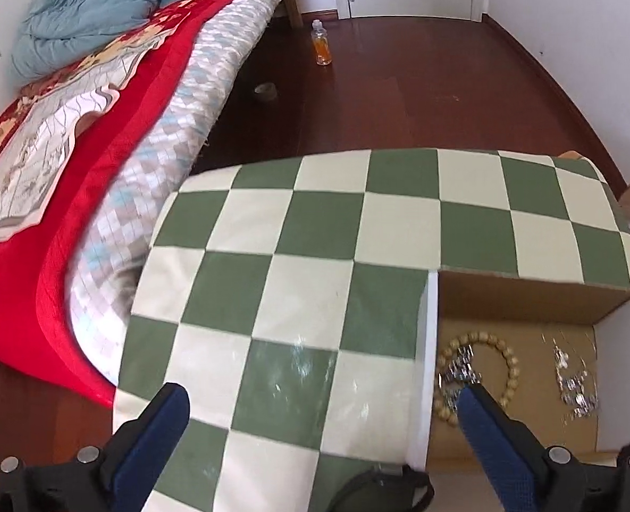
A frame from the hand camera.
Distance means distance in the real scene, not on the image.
Input: Compute the norm of the vector from point <208, 319> to point <327, 112>.
Output: roughly 104.5 centimetres
Input: From this vantage point, how far off is point <140, 250>?
Output: The camera is 37.4 centimetres from point <140, 250>.
Input: Which is the far one, point <116, 501> or point <327, 112>?
Output: Point <327, 112> is more distant.
Input: What's the distance to point <287, 116> from the camera position?
Output: Depth: 116.5 centimetres.
